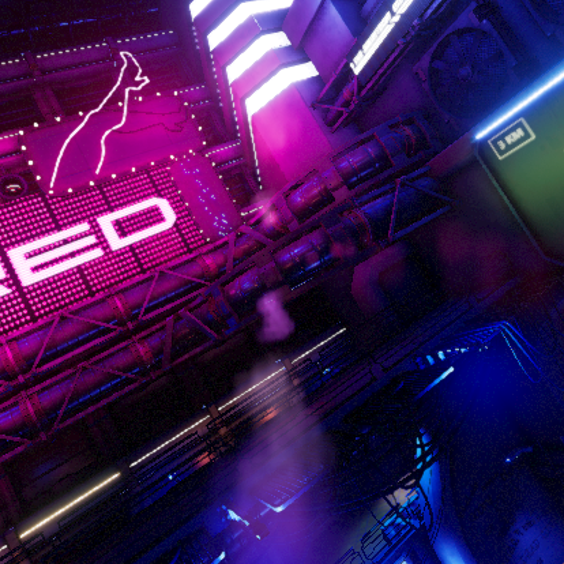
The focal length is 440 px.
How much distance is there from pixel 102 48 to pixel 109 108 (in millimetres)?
5218

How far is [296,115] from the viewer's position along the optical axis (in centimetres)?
2529

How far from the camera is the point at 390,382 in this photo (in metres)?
14.5

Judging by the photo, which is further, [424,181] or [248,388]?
[248,388]

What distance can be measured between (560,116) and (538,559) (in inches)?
753

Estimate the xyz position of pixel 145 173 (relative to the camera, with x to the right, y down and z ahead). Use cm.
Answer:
(-805, -642, 2495)

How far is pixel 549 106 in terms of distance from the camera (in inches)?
548

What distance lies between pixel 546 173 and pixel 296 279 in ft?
31.0

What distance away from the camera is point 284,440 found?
14.2 metres

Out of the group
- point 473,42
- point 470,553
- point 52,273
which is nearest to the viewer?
point 473,42

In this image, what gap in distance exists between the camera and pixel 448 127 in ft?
69.4

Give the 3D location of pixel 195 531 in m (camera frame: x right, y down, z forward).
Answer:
(-2.20, 6.24, 11.35)

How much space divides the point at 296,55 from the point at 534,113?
52.1ft

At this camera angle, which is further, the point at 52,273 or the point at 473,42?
the point at 52,273

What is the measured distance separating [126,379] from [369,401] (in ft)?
40.7

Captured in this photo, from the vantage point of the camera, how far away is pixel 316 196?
65.3 feet

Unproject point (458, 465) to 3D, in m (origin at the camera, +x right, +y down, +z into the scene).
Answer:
(7.92, 8.16, 20.48)

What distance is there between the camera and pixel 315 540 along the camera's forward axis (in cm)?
2502

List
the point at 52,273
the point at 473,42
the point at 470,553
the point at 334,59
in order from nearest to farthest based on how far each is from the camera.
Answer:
the point at 473,42 < the point at 470,553 < the point at 52,273 < the point at 334,59

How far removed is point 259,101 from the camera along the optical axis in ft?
87.0

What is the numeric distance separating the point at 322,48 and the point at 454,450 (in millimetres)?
21771

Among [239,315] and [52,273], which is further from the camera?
[52,273]

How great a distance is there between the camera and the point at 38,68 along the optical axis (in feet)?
82.0
